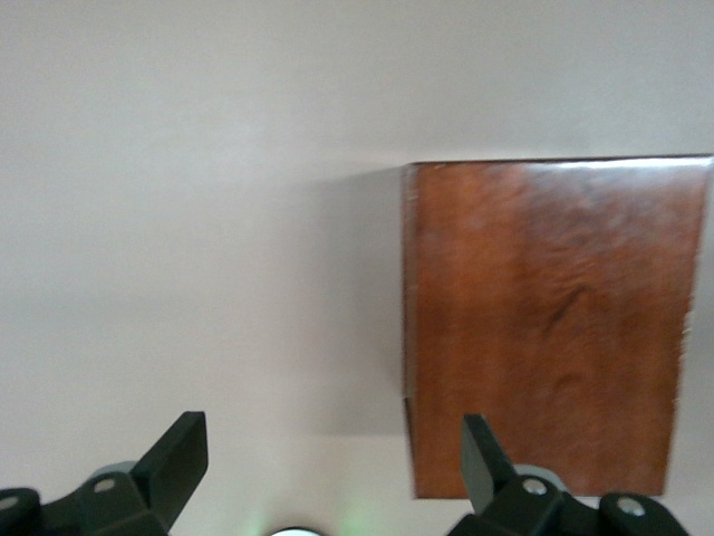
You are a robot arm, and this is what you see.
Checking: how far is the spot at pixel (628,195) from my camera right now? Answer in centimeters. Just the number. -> 37.8
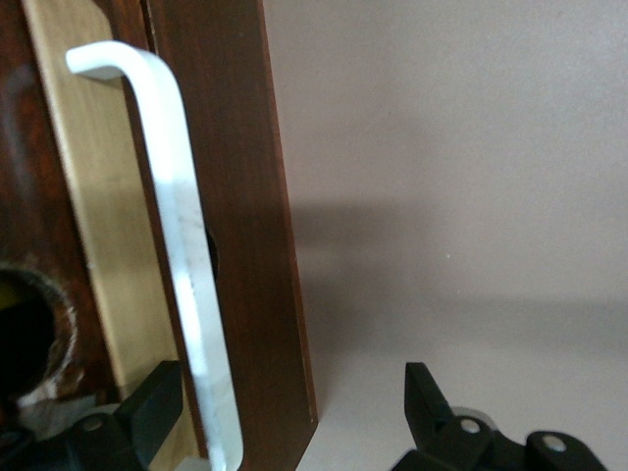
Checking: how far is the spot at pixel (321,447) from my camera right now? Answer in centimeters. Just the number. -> 31.4
